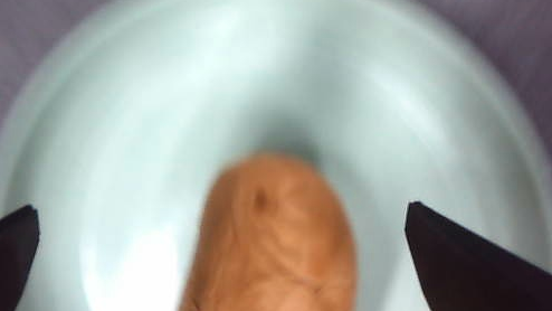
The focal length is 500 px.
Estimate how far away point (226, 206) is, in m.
0.15
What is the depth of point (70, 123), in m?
0.20
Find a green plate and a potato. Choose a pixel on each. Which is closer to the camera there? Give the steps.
Green plate: pixel (221, 62), depth ~ 19.3 cm
Potato: pixel (269, 301), depth ~ 13.8 cm
Compare the depths: 13.8 < 19.3
Answer: potato
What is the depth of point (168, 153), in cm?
19.4
